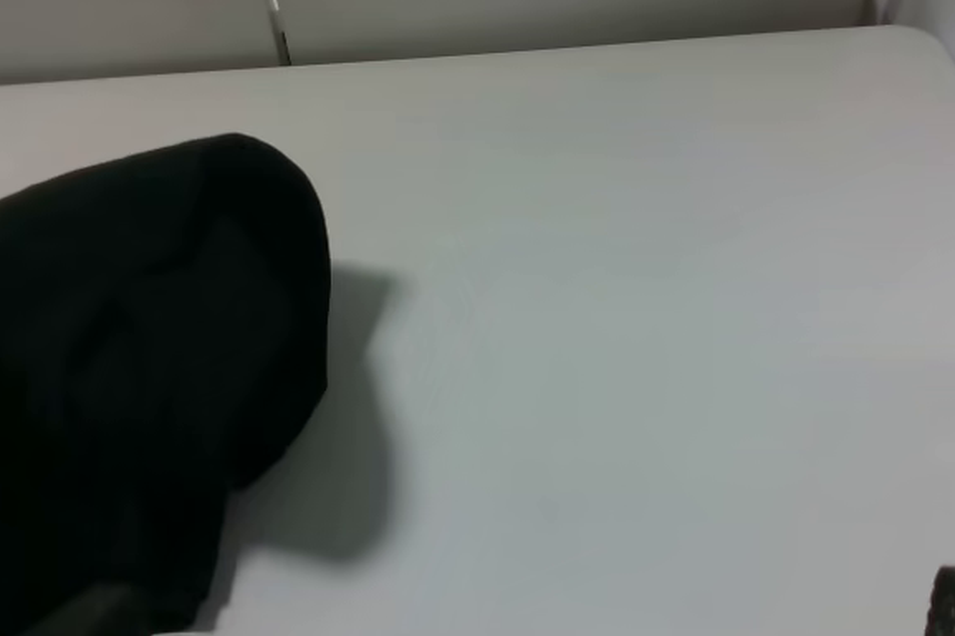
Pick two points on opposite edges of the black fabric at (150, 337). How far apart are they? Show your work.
True span ≈ 18.1 cm
Endpoints: (150, 153), (150, 598)
Span in pixels = 598 - 153 = 445 px
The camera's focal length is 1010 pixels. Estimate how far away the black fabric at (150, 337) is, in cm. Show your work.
Distance from the camera = focal length · true span / span in pixels = 1010 · 18.1 / 445 = 41.1 cm
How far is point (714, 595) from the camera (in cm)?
41.2
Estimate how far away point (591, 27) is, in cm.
70.8
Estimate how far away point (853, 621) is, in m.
0.40
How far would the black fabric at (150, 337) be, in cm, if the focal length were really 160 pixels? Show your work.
Distance from the camera = focal length · true span / span in pixels = 160 · 18.1 / 445 = 6.5 cm
